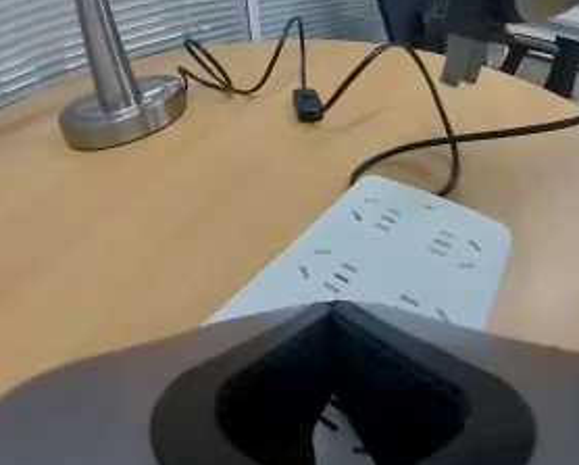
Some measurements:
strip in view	Yes
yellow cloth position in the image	Yellow cloth not found
